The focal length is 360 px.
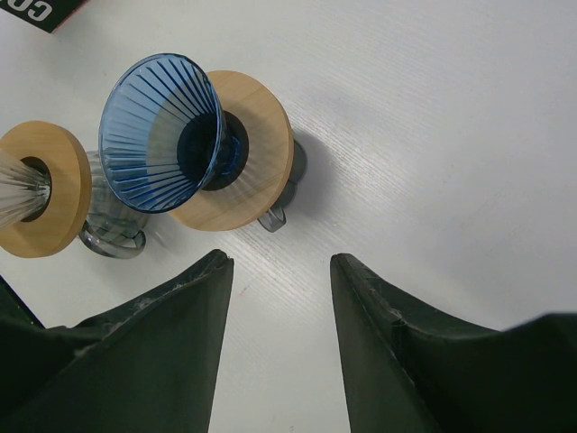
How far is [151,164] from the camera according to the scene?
0.834 ft

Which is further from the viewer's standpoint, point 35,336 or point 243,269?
point 243,269

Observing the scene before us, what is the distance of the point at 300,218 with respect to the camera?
0.337 m

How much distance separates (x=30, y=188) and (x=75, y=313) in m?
0.194

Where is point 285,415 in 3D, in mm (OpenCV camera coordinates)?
(-1, 192, 334)

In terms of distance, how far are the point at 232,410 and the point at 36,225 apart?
0.251 m

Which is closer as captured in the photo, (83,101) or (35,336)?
(35,336)

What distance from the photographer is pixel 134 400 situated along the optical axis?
6.1 centimetres

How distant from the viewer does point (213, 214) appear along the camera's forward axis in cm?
26.1

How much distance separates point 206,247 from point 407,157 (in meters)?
0.214

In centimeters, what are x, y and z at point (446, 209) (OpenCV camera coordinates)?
(13.5, -0.3, 29.7)

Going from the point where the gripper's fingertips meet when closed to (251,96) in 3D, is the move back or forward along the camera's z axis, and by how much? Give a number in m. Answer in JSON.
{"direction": "forward", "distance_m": 0.104}

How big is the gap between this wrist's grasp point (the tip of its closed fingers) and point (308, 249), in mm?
186

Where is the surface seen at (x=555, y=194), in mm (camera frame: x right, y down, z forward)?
(210, -15, 273)

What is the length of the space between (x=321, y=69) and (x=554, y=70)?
189mm

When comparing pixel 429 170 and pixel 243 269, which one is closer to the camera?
pixel 429 170

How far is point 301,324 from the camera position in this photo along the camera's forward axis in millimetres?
333

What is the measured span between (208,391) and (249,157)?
173mm

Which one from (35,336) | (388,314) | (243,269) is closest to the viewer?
(35,336)

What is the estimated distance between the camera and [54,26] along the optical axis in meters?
0.443

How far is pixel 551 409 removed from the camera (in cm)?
3.2

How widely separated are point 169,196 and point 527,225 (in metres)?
0.274

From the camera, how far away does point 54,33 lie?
44.9cm

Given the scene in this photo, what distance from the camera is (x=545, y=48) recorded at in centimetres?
27.9

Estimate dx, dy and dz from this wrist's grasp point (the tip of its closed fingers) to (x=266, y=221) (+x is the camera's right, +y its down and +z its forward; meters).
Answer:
(-0.013, -0.012, 0.130)

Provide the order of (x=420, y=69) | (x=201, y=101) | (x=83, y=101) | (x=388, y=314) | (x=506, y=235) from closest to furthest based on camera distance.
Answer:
1. (x=388, y=314)
2. (x=201, y=101)
3. (x=506, y=235)
4. (x=420, y=69)
5. (x=83, y=101)

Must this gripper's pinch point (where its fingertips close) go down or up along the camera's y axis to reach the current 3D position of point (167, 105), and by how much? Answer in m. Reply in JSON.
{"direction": "up", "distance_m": 0.095}
